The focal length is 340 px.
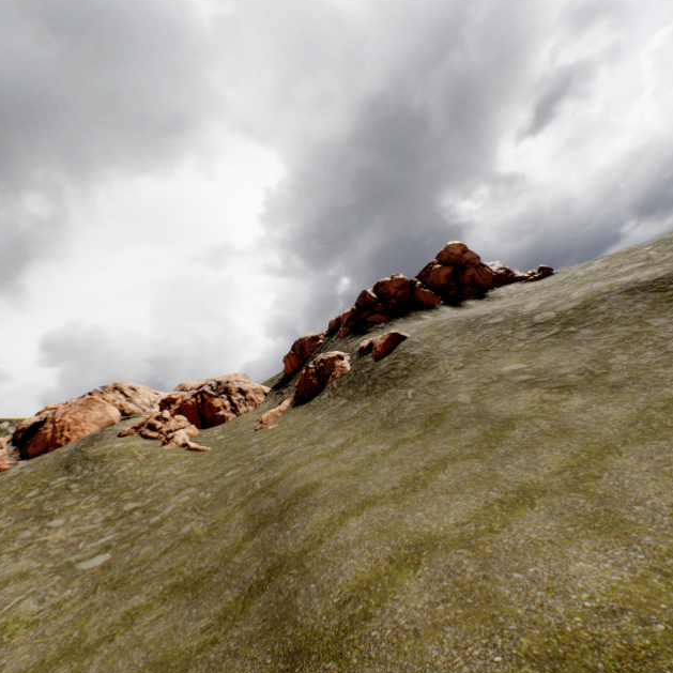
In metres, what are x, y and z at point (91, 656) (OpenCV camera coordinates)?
(-6.63, 8.67, 9.34)

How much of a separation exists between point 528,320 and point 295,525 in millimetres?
17915

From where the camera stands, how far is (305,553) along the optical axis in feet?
29.3

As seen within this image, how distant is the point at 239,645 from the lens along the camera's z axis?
7.31 metres

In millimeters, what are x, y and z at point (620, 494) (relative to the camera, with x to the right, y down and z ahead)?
(5928, 3315, 7133)

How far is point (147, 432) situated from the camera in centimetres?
3139

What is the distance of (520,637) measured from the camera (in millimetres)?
4795

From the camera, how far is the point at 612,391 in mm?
11761

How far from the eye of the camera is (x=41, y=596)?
13.2 m

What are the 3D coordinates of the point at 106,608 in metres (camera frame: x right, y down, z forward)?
(-7.55, 8.94, 11.32)

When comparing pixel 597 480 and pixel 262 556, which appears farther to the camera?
pixel 262 556

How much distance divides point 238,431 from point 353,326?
15.3m

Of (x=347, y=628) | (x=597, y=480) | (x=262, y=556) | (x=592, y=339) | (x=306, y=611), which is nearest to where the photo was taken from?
(x=347, y=628)

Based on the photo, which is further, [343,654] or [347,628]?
[347,628]

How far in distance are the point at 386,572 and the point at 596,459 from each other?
604 cm

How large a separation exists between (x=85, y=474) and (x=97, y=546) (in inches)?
431

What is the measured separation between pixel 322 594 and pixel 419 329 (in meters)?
22.4

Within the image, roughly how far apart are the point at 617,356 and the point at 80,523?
27.2 metres

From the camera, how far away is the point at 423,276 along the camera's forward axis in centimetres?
4463

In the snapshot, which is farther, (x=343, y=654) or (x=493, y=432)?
(x=493, y=432)

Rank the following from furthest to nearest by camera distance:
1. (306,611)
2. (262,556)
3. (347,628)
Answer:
(262,556), (306,611), (347,628)

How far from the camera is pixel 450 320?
87.3 feet

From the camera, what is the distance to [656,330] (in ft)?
46.7
